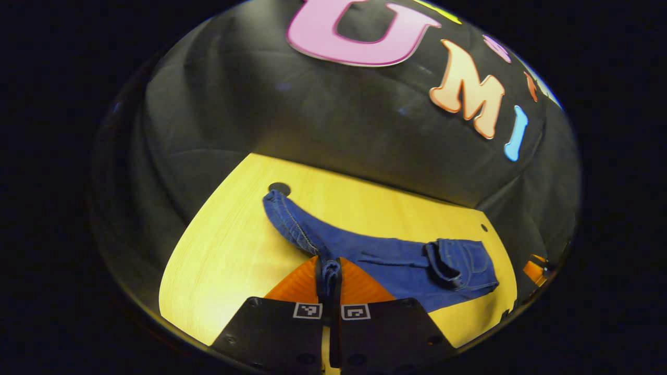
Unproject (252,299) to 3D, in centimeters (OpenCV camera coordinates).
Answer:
(-4.2, 6.5, 6.2)

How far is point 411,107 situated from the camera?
0.318 meters

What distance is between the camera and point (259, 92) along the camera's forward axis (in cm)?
30.2

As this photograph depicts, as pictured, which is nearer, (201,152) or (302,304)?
(302,304)

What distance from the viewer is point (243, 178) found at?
384mm

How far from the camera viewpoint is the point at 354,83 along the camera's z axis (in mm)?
286

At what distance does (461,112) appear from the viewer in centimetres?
30.4

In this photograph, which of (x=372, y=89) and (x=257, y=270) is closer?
(x=257, y=270)

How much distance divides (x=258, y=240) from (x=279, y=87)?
0.365 meters

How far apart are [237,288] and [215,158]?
0.464m

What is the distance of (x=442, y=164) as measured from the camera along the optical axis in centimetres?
44.0

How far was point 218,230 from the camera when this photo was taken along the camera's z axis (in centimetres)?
24.3

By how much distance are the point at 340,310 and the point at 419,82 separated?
0.449 meters

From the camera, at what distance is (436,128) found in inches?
13.90

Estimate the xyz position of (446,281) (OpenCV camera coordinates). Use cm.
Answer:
(23.0, 20.8, 23.0)

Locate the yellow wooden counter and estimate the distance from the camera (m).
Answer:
(224, 249), 0.217 m

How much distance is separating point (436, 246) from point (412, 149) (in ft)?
0.951

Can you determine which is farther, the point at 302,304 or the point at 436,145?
the point at 436,145
